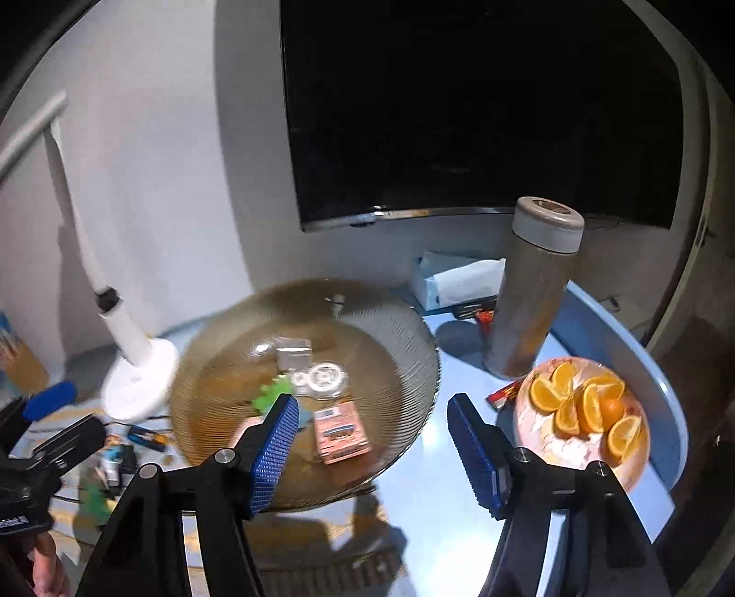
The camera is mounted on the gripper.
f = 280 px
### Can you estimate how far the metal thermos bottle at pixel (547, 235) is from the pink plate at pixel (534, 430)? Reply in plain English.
Looks like 19.3 centimeters.

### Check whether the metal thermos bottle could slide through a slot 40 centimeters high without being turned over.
Yes.

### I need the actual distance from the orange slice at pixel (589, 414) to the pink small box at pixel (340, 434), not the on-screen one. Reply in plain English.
Close to 25.2 centimeters.

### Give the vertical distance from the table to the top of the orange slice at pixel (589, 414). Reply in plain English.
It reaches 4.4 centimeters.

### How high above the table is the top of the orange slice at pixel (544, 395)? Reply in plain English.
Its top is 3.0 centimeters up.

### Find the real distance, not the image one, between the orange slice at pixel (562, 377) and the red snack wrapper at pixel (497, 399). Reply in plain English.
The distance is about 8.2 centimeters.

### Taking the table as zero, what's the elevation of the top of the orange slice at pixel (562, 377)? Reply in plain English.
It reaches 3.3 centimeters.

